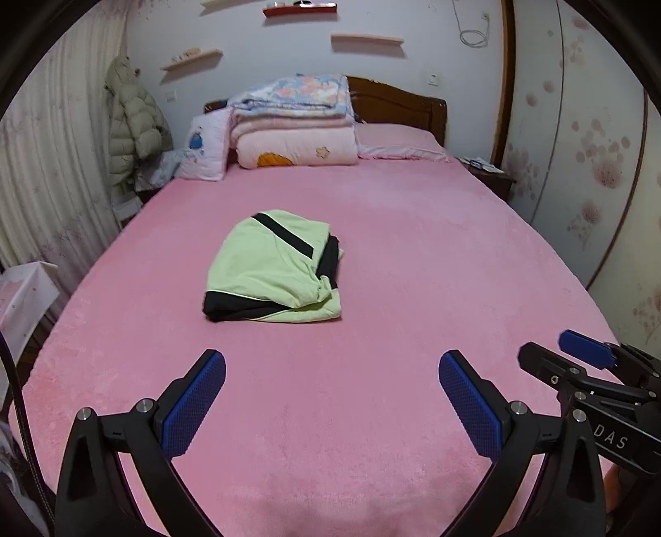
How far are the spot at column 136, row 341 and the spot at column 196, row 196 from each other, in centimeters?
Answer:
Looks like 74.6 cm.
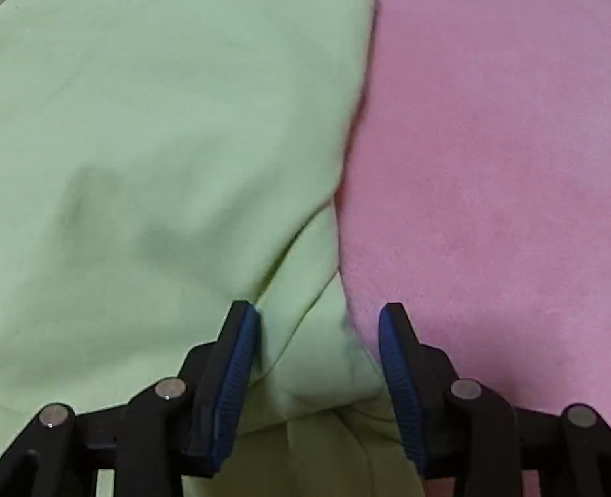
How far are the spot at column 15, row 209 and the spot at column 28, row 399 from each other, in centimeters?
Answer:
Looks like 7.3 cm.
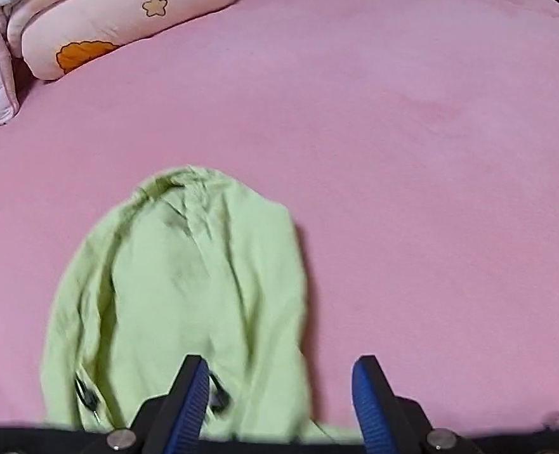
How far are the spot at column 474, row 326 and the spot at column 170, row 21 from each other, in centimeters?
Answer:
Looks like 93.4 cm.
